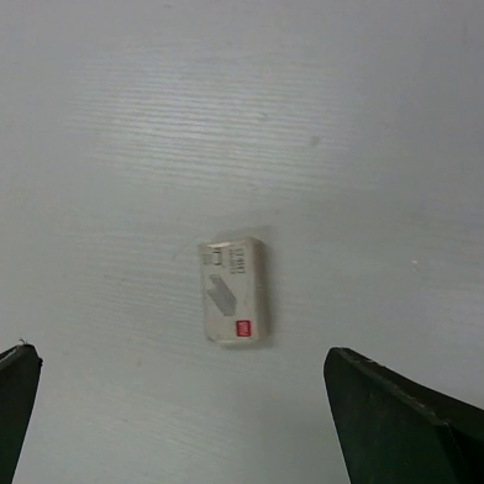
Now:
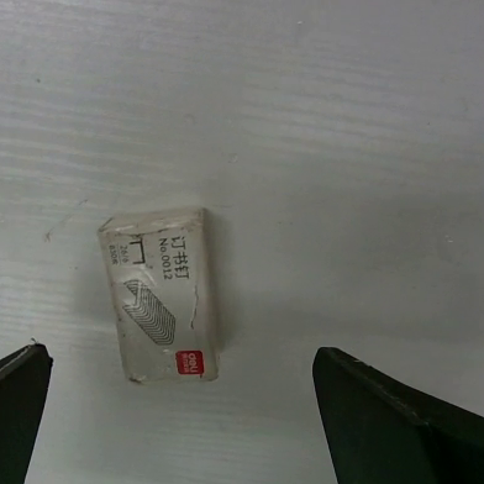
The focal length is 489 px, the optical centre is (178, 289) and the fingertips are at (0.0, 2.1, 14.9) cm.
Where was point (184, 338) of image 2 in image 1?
[241, 312]
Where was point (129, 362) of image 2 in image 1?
[207, 327]
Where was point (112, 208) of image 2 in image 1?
[209, 239]
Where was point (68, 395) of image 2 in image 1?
[173, 350]
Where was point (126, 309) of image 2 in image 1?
[209, 292]
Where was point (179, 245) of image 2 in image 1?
[240, 253]
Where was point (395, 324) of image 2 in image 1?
[390, 326]
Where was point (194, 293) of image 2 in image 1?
[247, 282]
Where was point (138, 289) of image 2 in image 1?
[216, 280]
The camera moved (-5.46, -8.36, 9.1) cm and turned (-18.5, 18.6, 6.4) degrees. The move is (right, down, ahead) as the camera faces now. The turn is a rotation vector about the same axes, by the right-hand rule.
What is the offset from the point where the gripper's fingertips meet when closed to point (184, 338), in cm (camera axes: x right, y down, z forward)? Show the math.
In image 1: (241, 312)
Lens distortion: small
Without the rotation = (241, 312) rotated by (18.5, -18.6, -6.4) degrees = (72, 150)
Shift in y = 150 − 338 = -188 px
Pixels from centre = 150 − 289 = -139 px
Depth = (focal length × move down − pixels from centre × move ahead) / shift = (489 × (-8.36) − (-139) × 9.1) / (-188) = (-4088.04 − (-1264.9)) / (-188) = -2823.14 / (-188) = 15.0 cm
Right of the camera = (x − centre x) × depth / focal length = (184 − 178) × 15.0 / 489 = 0.2 cm
Down from the camera = (y − centre y) × depth / focal length = (338 − 289) × 15.0 / 489 = 1.5 cm
Offset = (right, down, depth) − fingertips = (0.2, 1.5, 15.0) − (0.0, 2.1, 14.9) = (0.2, -0.6, 0.1) cm
Between the fingers? maybe
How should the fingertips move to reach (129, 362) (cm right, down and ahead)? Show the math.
In image 1: (207, 327)
Lens distortion: small
Without the rotation = (207, 327) rotated by (18.5, -18.6, -6.4) degrees = (37, 170)
Shift in y = 170 − 362 = -192 px
Pixels from centre = 170 − 289 = -119 px
Depth = (focal length × move down − pixels from centre × move ahead) / shift = (489 × (-8.36) − (-119) × 9.1) / (-192) = (-4088.04 − (-1082.9)) / (-192) = -3005.14 / (-192) = 15.7 cm
Right of the camera = (x − centre x) × depth / focal length = (129 − 178) × 15.7 / 489 = -1.6 cm
Down from the camera = (y − centre y) × depth / focal length = (362 − 289) × 15.7 / 489 = 2.3 cm
Offset = (right, down, depth) − fingertips = (-1.6, 2.3, 15.7) − (0.0, 2.1, 14.9) = (-1.6, 0.2, 0.8) cm
Between the fingers? yes
